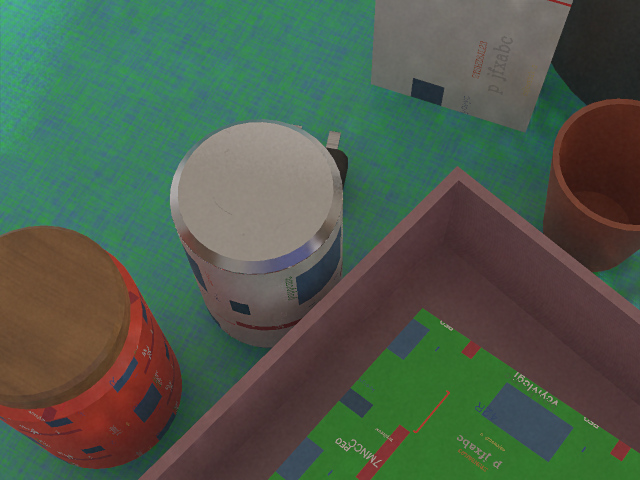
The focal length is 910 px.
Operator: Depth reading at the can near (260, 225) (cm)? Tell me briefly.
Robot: Roughly 38.0 cm.
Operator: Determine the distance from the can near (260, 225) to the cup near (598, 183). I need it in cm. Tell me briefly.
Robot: Close to 21.1 cm.
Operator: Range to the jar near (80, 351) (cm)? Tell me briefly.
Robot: Roughly 34.1 cm.
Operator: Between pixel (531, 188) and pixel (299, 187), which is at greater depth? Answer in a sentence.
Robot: The more distant is pixel (531, 188).
